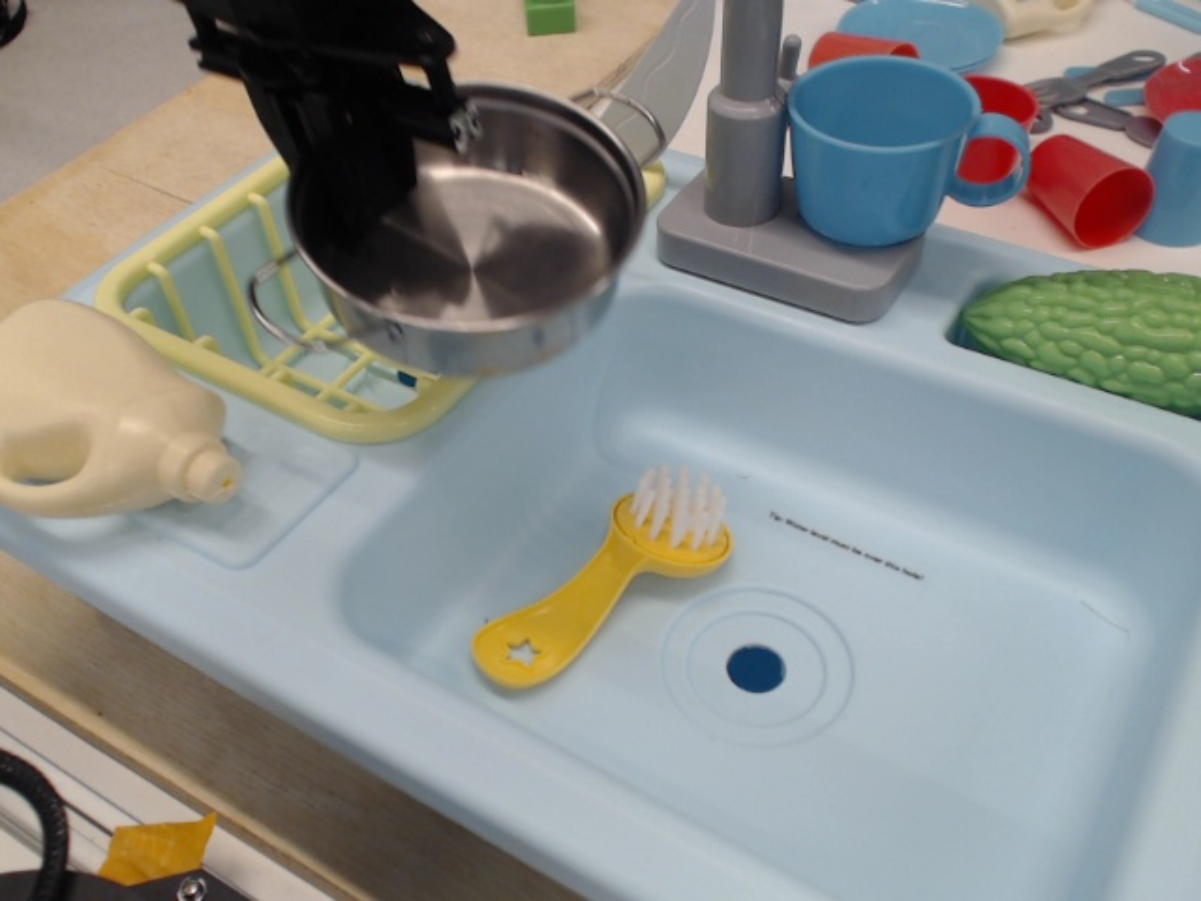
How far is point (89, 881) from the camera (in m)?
0.265
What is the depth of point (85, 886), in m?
0.264
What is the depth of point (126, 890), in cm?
26.3
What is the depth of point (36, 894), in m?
0.263
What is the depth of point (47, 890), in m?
0.263
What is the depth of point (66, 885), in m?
0.264
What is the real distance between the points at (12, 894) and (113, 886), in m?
0.023
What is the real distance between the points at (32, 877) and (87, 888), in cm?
1.4
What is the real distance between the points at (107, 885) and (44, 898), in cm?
1.4
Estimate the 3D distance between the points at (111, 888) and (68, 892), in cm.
1.0
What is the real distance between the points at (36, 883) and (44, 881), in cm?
0.2
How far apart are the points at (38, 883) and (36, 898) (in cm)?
0.4
